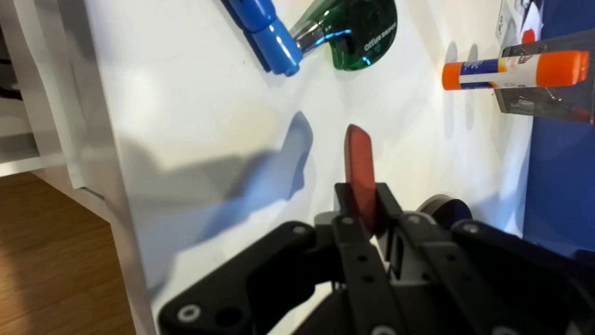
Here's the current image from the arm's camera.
farther one between the surface at x=97, y=225 and the eraser near x=359, y=163 ... surface at x=97, y=225
the surface at x=446, y=127 distance from lens (millimetres) ... 366
the surface at x=155, y=153 z-depth (millimetres) ... 143
the surface at x=127, y=254 camera distance (millimetres) ... 157
